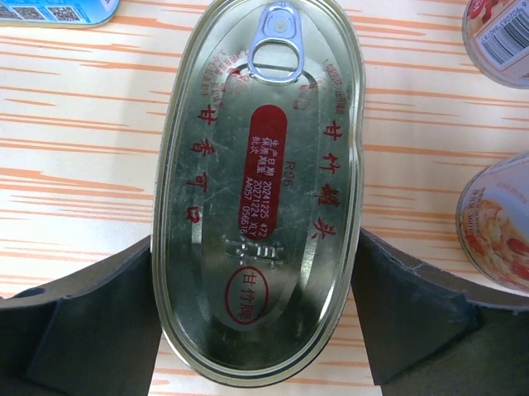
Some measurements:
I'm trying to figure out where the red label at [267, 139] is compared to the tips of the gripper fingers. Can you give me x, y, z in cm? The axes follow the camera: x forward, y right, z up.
(-3.7, 0.3, 3.8)
